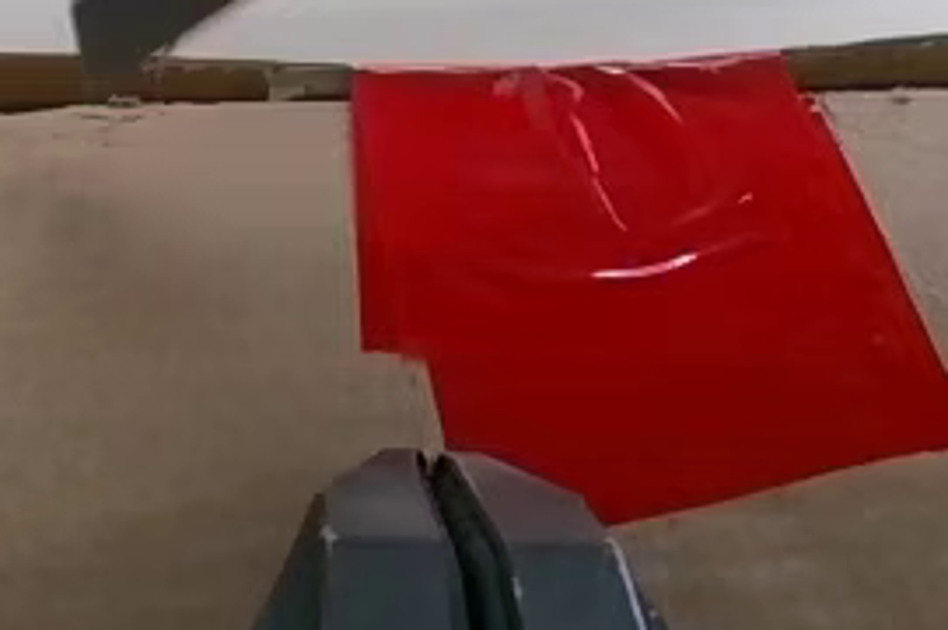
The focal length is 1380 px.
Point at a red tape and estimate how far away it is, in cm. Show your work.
Pixel: (631, 267)
Opposite edges: (363, 301), (901, 280)
Apparent size = √((901 − 363)² + (301 − 280)²) = 538 px
Physical size ≈ 5.0 cm
Depth = focal length × physical size / apparent size = 1380 × 5.0 / 538 = 12.8 cm
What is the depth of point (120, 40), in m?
0.140
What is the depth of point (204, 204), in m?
0.131
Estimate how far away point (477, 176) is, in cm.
13.5
